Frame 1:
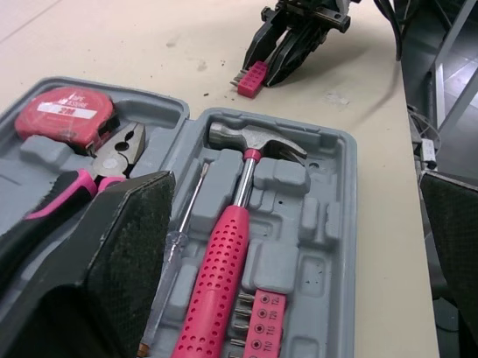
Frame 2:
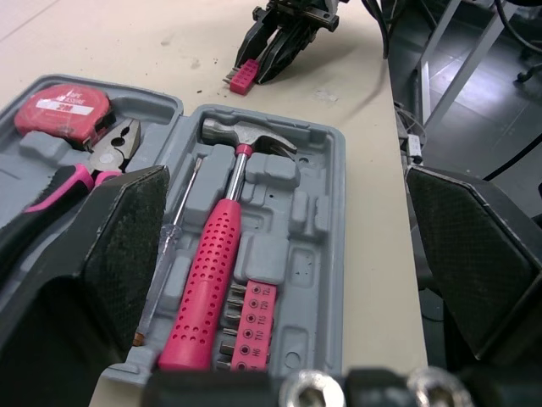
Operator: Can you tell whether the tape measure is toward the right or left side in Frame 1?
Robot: left
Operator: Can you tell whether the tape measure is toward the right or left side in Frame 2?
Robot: left
